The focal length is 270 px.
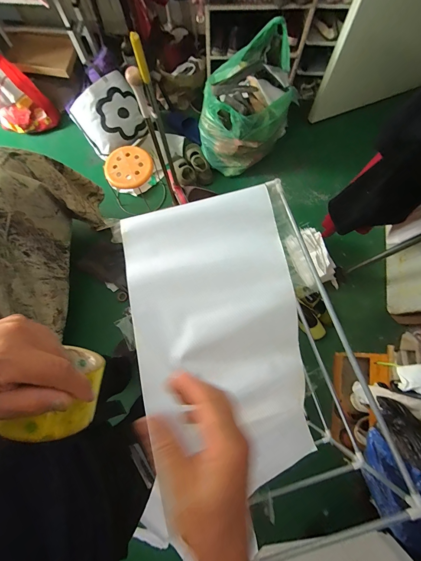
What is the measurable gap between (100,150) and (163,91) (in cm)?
58.0

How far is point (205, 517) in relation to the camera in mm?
202

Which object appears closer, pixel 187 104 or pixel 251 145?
pixel 251 145

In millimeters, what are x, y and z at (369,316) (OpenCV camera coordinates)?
(811, 182, 1382)

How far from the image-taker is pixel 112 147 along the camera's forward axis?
1461 mm

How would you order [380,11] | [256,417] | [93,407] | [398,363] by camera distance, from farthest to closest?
1. [380,11]
2. [398,363]
3. [256,417]
4. [93,407]

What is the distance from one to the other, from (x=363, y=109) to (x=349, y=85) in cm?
17.7

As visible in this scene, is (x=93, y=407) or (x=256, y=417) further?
(x=256, y=417)

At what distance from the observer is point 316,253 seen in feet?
4.369

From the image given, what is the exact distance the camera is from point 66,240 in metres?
1.233

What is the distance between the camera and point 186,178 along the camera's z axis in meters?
1.538

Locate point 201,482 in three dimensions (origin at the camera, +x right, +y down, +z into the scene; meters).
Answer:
(-0.007, 0.157, 0.210)

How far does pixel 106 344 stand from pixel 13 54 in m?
1.873

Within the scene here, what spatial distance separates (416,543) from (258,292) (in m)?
0.781

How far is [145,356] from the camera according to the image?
437mm

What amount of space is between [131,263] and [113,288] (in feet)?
3.396

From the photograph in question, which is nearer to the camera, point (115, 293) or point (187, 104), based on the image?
point (115, 293)

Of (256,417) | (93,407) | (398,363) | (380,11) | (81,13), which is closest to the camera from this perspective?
(93,407)

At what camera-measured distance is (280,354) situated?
1.585 ft

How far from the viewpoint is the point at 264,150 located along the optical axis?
59.40 inches

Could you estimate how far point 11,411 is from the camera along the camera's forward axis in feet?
0.720

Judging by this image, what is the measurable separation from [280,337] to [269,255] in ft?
0.483

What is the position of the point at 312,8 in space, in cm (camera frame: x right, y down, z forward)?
(48.0, -127.4, 127.0)
